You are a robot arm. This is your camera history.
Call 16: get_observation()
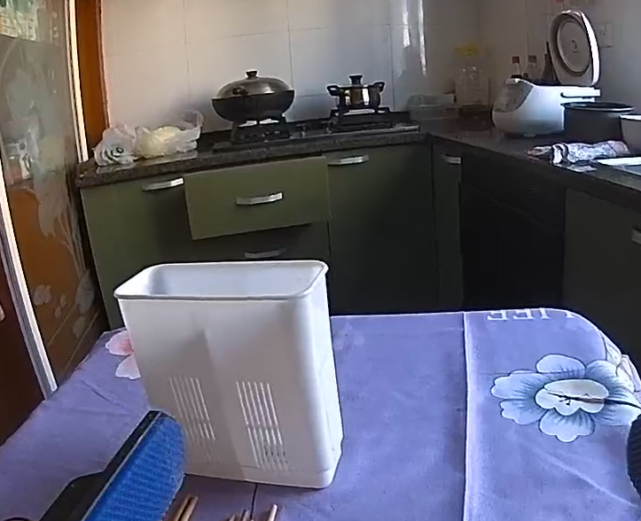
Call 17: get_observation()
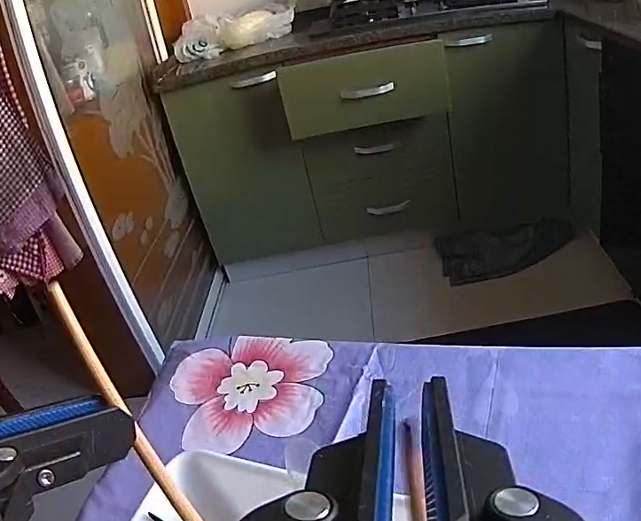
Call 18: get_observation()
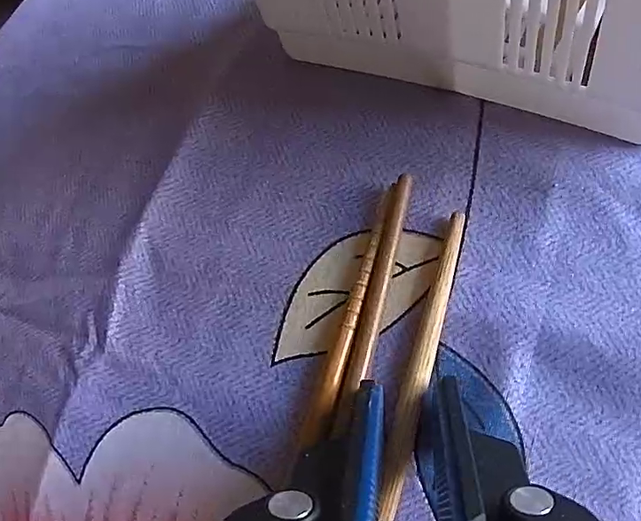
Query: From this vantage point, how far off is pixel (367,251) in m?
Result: 0.15
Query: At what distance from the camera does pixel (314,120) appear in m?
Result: 0.17
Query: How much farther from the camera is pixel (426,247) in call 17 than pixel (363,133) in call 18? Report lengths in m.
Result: 1.80
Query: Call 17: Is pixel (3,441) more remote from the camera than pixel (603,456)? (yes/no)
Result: no
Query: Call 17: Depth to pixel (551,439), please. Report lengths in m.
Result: 0.36
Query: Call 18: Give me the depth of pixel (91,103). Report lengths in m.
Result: 0.20
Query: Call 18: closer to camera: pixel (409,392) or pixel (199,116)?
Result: pixel (409,392)
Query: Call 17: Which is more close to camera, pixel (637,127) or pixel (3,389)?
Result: pixel (637,127)
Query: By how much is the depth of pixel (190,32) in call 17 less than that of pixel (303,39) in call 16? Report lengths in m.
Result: 0.53
